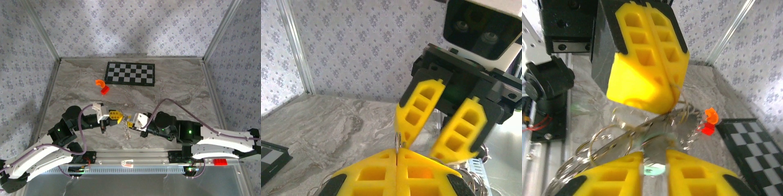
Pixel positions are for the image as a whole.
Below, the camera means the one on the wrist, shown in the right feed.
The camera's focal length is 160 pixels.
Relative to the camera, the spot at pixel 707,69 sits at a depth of 33.8 in.
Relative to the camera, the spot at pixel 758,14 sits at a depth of 27.3 in.
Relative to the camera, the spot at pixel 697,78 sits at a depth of 30.0 in.
